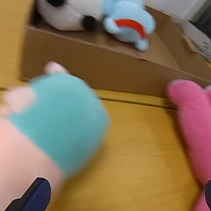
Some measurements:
Would pixel (136, 31) be farther from the viewpoint than the cardboard box at (101, 58)? Answer yes or no.
yes
Would pixel (55, 55) be farther from the viewpoint than the light blue plush at (128, 16)? Answer yes or no.
no
Would pixel (44, 33) be farther from the viewpoint than pixel (71, 68)? Answer yes or no.
no
Would pixel (89, 15) be farther from the viewpoint than pixel (194, 3)? Answer yes or no.
no
Quick one: depth of pixel (119, 69)? (in centimetres) No need to be exact.
about 31 centimeters
Distance, the cardboard box at (101, 58) to the light blue plush at (128, 16)? (in centimetres) No need to be exact.
about 20 centimeters
Roughly how far is pixel (194, 3) from pixel (89, 15) in the actual scene? (in centimetres) No need to be exact.
about 99 centimeters
